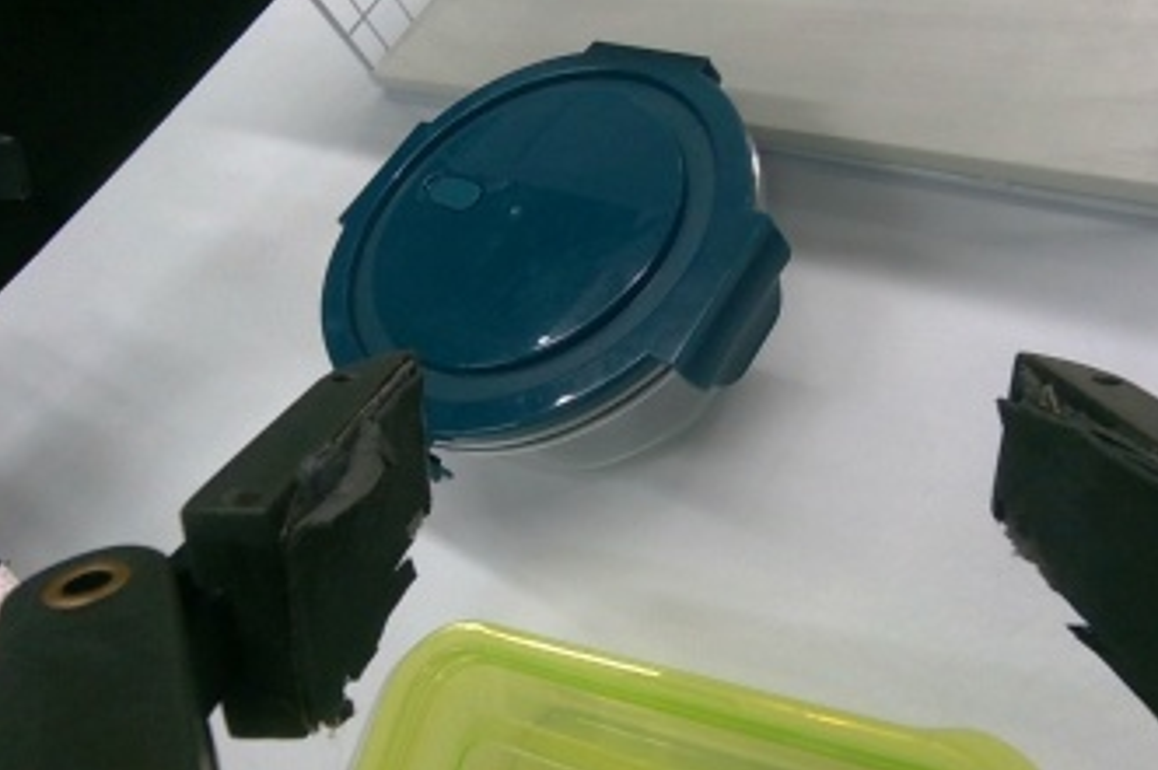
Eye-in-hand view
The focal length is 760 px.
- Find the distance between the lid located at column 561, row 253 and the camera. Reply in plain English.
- The range from the camera to the lid located at column 561, row 253 is 22.1 centimeters.
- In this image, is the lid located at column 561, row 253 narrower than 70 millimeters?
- nope
